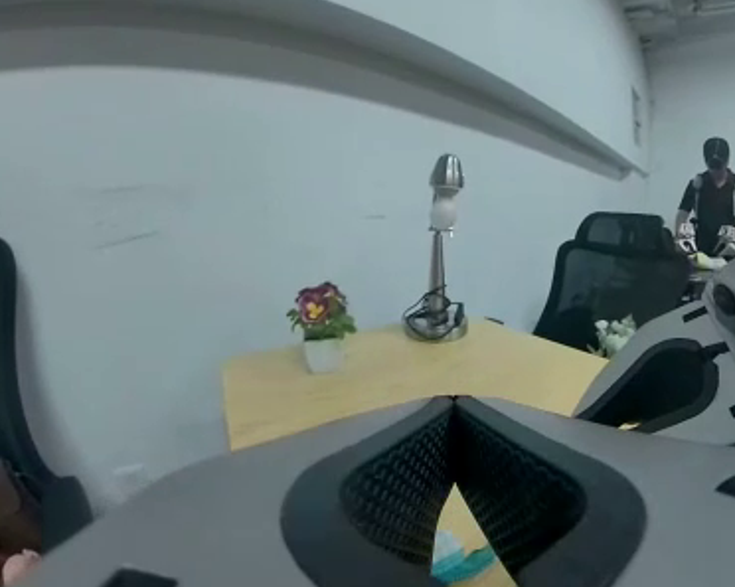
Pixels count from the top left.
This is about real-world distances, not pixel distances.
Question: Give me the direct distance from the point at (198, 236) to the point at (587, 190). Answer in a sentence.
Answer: The point at (587, 190) lies at a distance from the point at (198, 236) of about 2.183 meters.

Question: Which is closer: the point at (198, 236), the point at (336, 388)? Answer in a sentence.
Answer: Looking at the point at (198, 236) and the point at (336, 388), the camera sits closer to the point at (336, 388).

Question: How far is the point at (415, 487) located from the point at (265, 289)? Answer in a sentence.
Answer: The distance from the point at (415, 487) to the point at (265, 289) is 0.749 meters.

